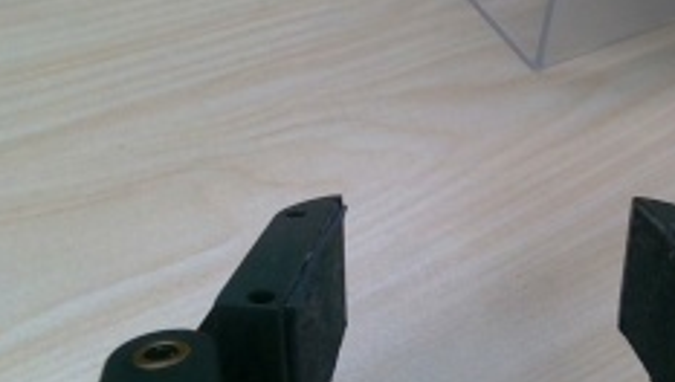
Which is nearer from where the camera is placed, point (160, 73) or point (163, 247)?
point (163, 247)

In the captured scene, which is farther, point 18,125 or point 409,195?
point 18,125

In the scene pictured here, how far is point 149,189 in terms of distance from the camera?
0.186 meters

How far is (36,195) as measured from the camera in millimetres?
187

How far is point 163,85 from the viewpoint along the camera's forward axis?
0.211m

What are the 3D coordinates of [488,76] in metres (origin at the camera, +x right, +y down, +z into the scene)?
(0.050, -0.037, 0.205)

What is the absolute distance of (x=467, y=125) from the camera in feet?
0.631

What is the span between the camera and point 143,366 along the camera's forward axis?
0.240 ft

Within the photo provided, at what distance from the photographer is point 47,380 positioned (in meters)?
0.153

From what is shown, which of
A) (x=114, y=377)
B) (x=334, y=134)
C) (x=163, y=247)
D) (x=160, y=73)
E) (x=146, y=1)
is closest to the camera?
(x=114, y=377)

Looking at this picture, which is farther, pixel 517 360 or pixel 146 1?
pixel 146 1

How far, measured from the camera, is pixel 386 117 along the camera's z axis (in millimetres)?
197

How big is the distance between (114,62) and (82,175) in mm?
46

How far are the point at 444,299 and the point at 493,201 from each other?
0.035 metres

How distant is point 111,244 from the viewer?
0.175 m

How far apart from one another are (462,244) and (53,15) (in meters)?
0.161

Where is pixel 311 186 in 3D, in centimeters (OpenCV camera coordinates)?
(-0.6, -0.1, 18.2)

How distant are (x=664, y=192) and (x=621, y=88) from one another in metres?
0.043

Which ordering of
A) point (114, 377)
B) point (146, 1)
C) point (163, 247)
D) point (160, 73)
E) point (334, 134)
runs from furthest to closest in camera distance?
point (146, 1) > point (160, 73) > point (334, 134) > point (163, 247) > point (114, 377)

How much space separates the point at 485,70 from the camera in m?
0.207

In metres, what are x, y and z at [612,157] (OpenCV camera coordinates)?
(0.083, -0.010, 0.180)

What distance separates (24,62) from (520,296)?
171mm

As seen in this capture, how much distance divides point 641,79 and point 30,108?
191 millimetres
